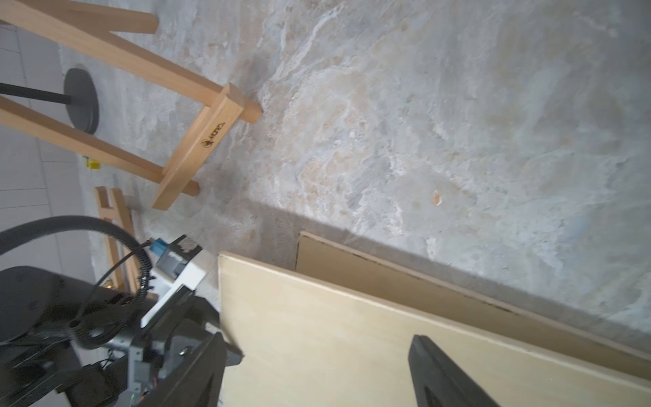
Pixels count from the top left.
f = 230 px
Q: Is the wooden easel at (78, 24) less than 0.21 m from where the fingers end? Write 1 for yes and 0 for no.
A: 0
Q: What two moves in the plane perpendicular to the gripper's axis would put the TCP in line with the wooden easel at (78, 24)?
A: left by 0.182 m, up by 0.131 m
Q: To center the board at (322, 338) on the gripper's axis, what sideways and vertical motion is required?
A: right by 0.005 m, down by 0.120 m
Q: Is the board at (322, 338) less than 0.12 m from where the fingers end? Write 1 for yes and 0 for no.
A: 0
